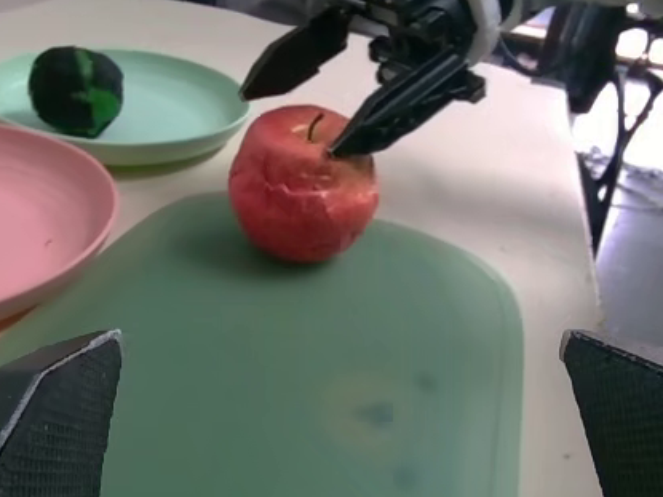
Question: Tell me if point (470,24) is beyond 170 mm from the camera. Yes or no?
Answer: Yes.

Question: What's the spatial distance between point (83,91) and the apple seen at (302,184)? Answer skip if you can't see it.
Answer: 187 mm.

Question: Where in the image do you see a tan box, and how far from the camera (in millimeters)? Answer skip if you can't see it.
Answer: skip

